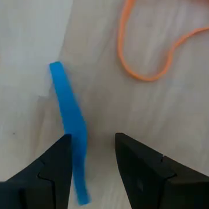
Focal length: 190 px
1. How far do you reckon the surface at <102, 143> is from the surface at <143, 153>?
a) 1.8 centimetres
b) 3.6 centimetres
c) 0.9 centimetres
b
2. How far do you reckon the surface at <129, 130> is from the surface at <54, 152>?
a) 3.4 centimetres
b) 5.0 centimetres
b
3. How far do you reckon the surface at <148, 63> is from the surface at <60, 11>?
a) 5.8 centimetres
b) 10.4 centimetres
a
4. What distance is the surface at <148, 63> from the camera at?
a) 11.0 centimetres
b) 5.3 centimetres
a
